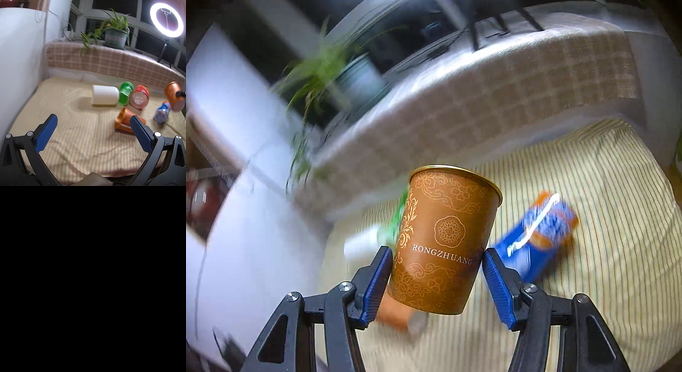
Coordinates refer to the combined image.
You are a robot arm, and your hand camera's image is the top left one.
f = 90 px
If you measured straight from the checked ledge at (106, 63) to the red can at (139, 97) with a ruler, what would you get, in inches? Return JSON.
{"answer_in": 8.9}
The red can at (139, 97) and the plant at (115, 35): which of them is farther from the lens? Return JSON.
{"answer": "plant"}
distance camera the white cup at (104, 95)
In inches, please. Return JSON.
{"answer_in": 12.3}
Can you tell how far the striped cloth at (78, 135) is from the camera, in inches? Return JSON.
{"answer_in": 9.0}
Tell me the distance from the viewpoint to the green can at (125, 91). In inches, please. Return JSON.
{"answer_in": 13.8}
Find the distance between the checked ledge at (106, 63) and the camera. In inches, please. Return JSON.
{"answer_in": 16.3}
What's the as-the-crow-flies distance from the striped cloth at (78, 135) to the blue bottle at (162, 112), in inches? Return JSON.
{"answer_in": 12.8}
